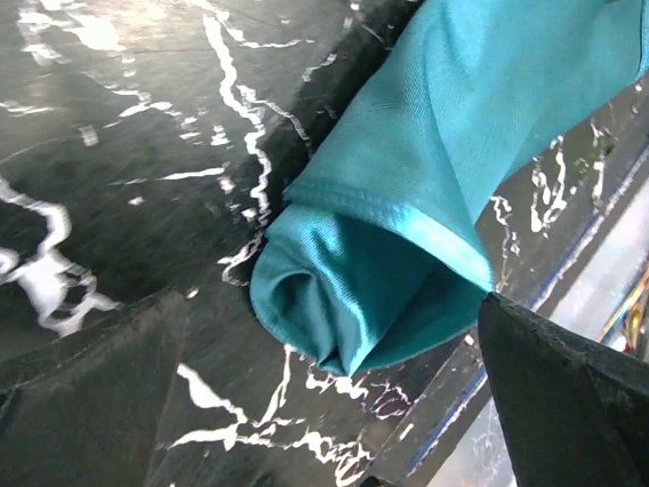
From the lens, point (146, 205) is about 14 cm away.
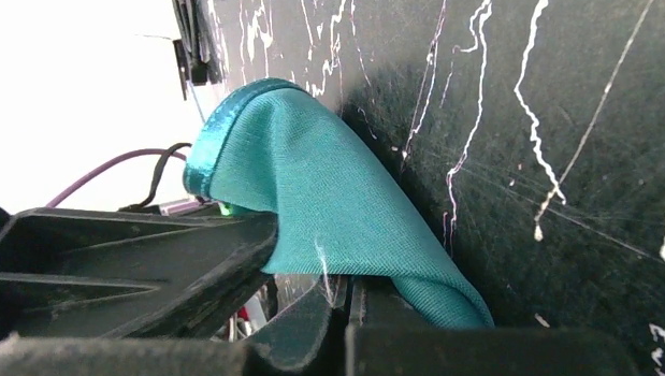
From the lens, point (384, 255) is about 11 cm away.
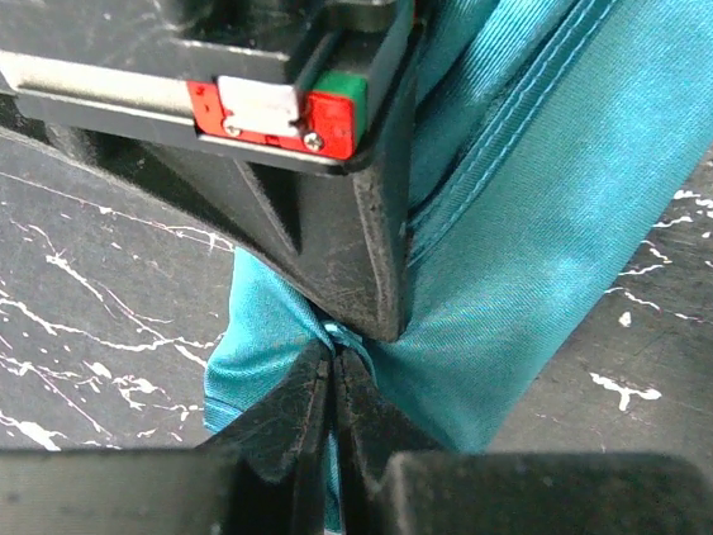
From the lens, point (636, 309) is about 13 cm away.
